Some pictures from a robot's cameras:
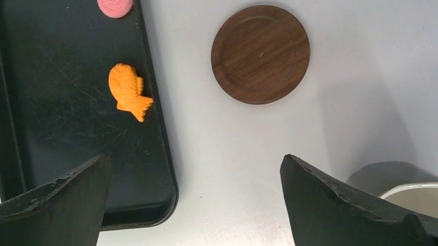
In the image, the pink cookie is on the left.
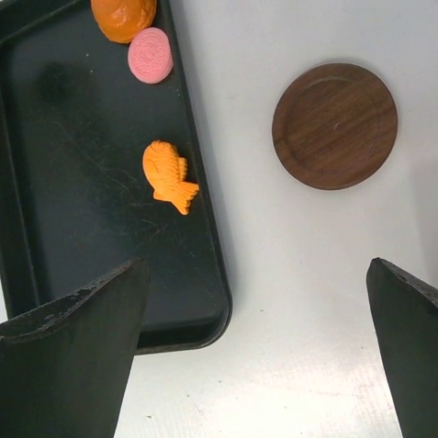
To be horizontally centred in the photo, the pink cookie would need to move right.
